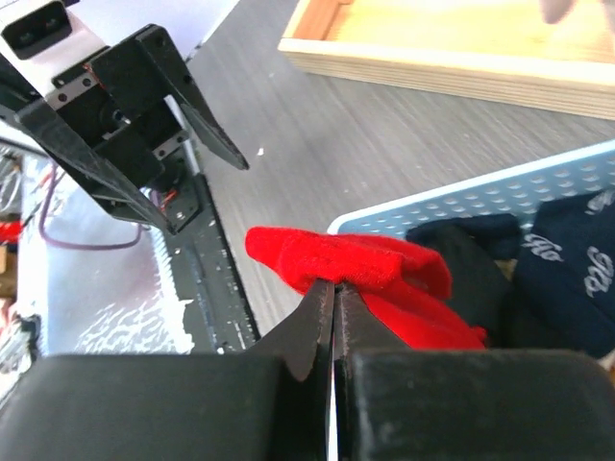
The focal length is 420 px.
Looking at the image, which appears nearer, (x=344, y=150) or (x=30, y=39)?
(x=30, y=39)

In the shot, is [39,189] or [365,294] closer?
[365,294]

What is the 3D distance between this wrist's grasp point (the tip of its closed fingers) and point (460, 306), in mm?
173

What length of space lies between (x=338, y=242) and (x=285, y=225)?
353 mm

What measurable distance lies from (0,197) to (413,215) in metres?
1.364

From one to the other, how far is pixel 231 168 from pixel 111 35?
0.402m

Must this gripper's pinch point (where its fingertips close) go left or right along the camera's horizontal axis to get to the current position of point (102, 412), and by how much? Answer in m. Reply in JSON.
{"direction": "left", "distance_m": 0.025}

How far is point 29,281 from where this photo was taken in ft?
3.094

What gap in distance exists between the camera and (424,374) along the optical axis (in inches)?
1.26

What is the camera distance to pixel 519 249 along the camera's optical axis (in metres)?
0.302

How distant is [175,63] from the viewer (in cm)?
32.7

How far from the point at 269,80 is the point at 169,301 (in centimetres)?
34.2

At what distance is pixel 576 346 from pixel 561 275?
0.156 ft

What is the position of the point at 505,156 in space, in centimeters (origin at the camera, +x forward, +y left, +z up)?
(34.8, -17.3, 6.5)

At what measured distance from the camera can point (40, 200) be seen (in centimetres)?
104.3

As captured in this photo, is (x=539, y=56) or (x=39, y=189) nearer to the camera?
(x=539, y=56)

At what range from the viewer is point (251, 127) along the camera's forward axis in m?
0.597

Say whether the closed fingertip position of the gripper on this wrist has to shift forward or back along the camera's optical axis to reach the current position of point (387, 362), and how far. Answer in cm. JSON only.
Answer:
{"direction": "back", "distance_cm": 11.5}

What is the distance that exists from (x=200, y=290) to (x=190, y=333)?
56 millimetres

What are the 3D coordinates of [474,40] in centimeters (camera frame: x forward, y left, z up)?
(39.4, -16.3, 18.6)

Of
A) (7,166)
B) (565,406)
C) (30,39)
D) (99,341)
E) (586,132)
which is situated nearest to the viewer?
(565,406)

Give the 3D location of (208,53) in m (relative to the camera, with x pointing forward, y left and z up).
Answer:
(0.734, 0.169, 0.306)

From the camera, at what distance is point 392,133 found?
1.424 feet

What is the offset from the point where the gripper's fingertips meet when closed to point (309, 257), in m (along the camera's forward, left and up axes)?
(-0.005, 0.008, 0.010)

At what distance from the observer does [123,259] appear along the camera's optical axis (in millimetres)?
713

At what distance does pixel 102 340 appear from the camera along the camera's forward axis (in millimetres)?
682

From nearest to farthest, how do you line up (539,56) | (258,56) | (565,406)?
(565,406) → (539,56) → (258,56)
